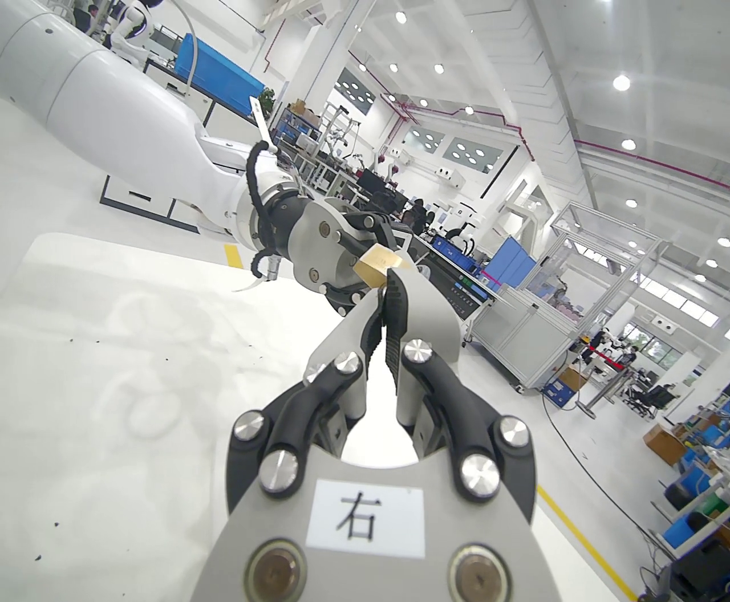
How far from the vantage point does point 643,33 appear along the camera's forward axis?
2.378 meters

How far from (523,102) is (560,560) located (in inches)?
208.30

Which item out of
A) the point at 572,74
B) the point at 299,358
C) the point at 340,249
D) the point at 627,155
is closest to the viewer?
the point at 340,249

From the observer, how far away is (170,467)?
0.202 m

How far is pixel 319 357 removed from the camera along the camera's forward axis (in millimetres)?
90

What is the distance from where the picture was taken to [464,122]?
6.020 metres

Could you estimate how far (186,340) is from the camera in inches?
12.39

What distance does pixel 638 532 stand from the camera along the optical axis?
160.8 cm

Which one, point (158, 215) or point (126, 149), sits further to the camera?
point (158, 215)

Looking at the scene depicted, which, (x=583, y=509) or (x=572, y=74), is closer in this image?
(x=583, y=509)

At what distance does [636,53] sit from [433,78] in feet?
11.905

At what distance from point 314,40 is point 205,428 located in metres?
5.950

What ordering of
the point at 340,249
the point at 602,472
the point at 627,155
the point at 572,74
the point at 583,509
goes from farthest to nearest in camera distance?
1. the point at 627,155
2. the point at 572,74
3. the point at 602,472
4. the point at 583,509
5. the point at 340,249

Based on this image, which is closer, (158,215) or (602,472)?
(158,215)

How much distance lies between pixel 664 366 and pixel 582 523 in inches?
193.64

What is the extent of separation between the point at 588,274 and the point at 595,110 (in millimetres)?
2757

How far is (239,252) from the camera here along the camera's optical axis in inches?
82.69

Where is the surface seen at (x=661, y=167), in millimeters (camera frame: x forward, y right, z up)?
(3723, 4360, 1736)

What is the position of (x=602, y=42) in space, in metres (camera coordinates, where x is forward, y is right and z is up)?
(2.786, 2.663, 2.752)

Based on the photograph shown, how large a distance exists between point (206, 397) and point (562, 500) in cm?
223.3

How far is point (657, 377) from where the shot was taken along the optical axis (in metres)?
4.414

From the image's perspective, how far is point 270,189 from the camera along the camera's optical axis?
0.237 metres

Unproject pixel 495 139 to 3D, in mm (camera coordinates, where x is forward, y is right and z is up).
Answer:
(5819, 2771, 3148)
